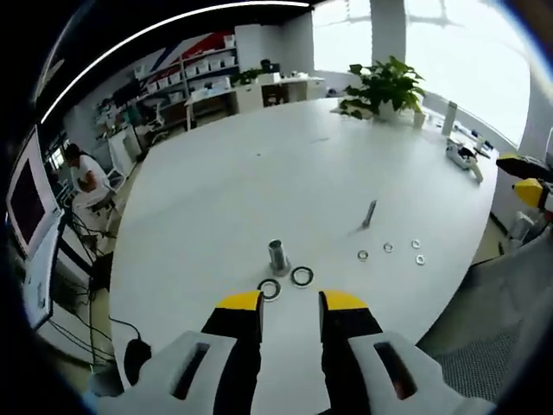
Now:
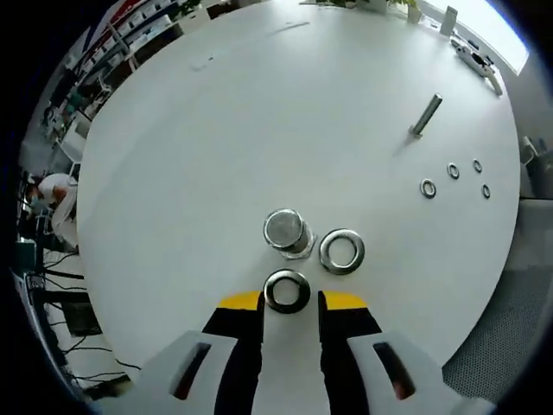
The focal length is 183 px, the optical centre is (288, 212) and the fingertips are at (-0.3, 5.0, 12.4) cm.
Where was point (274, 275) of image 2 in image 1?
[264, 281]
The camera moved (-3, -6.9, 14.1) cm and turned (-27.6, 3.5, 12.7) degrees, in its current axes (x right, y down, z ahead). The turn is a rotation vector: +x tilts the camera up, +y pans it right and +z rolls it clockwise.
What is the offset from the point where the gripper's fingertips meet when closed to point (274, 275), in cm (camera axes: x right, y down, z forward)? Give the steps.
Match in image 1: (264, 281)
Lens distortion: small
Corrected for the turn = (264, 281) rotated by (27.6, -3.5, -12.7) degrees = (260, 195)
Shift in y = 195 - 275 = -80 px
Pixels from centre = 195 - 212 = -17 px
Depth = (focal length * move down - pixels from centre * move ahead) / shift = (183 * (-6.9) - (-17) * 14.1) / (-80) = (-1262.7 - (-239.7)) / (-80) = -1023 / (-80) = 12.8 cm
Right of the camera ~ -1.1 cm
Down from the camera ~ 4.6 cm
Offset = (right, down, depth) - fingertips = (-1.1, 4.6, 12.8) - (-0.3, 5.0, 12.4) = (-0.8, -0.4, 0.4) cm
Is that point where the fingertips would close? yes
